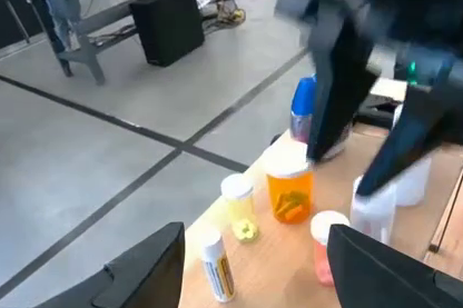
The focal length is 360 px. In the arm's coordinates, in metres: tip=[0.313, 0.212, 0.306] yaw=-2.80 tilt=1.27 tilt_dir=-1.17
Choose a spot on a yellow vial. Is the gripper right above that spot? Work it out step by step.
Yellow vial: at (236, 186)
Going straight down, the gripper lands: below the image
Offset right in the image ≈ -0.024 m
Offset up in the image ≈ 0.162 m
Image right, in the arm's axes = (cos(yaw), sin(yaw)) = (cos(-2.80), sin(-2.80)) = (-0.942, -0.335)
Image up, in the arm's axes = (-sin(yaw), cos(yaw)) = (0.335, -0.942)
Move = offset right × image right + offset up × image up = -0.024 × (-0.942, -0.335) + 0.162 × (0.335, -0.942) = (0.077, -0.145) m
Target = tip + move = (0.313, 0.212) + (0.077, -0.145) = (0.390, 0.067) m
Distance to move = √(0.077² + (-0.145)²) = 0.164 m
Lined up (within 0.02 m)? 0.164 ≥ 0.02, so no
